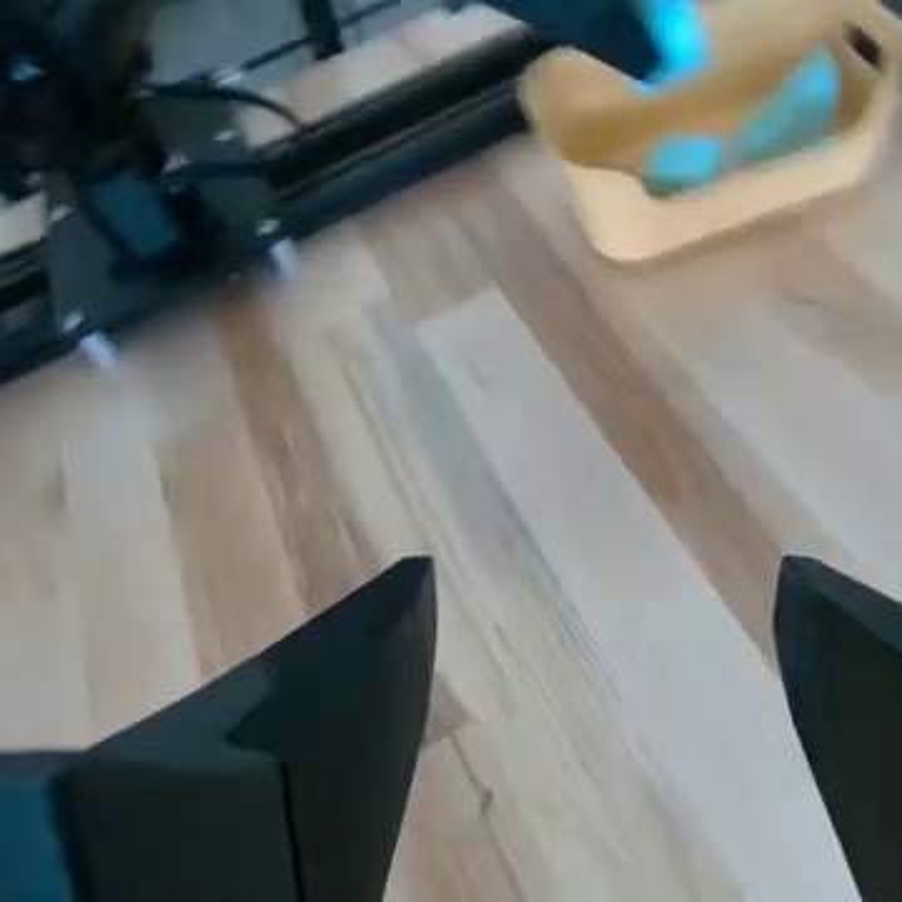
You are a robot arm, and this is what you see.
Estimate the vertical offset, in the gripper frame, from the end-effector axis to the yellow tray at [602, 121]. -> Up: 6.8 centimeters.
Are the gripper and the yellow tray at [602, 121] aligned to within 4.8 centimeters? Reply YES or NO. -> NO.
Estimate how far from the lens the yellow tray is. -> 41.0 centimeters.
